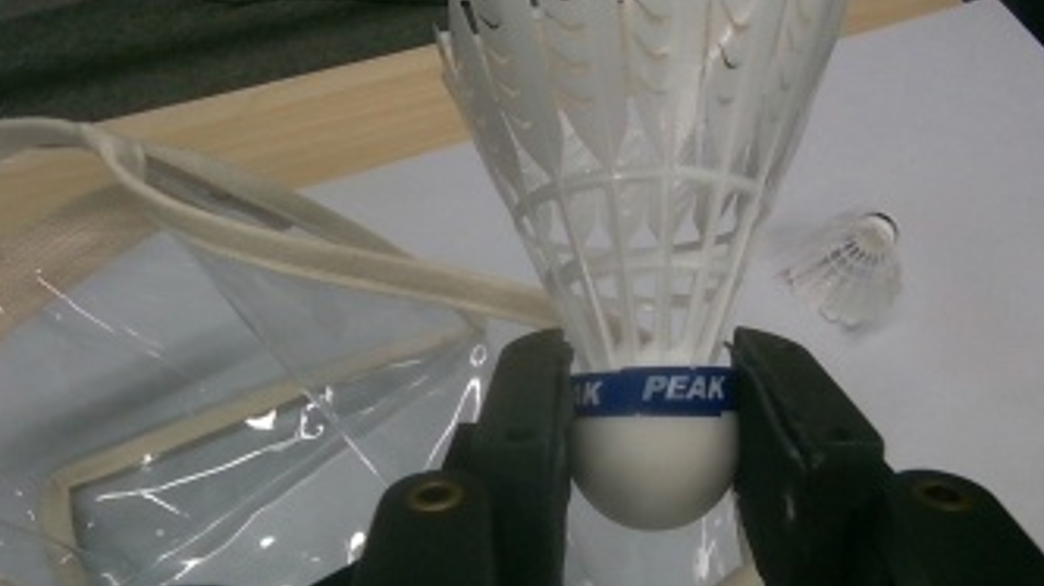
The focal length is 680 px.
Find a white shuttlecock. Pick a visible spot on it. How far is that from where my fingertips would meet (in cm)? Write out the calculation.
Where the fingertips would meet: pixel (642, 389), depth ≈ 11.4 cm
White shuttlecock: pixel (844, 274), depth ≈ 41.8 cm
Ahead = object depth - fingertip depth = 41.8 - 11.4 = 30.4 cm
Right of the fingertips ≈ 15.1 cm
Down from the fingertips ≈ -5.1 cm
Distance = √(ahead² + right² + down²) = √(30.4² + 15.1² + (-5.1)²) = 34.3 cm
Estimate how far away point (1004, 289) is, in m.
0.43
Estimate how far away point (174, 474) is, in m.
0.31
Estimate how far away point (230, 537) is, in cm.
30.1
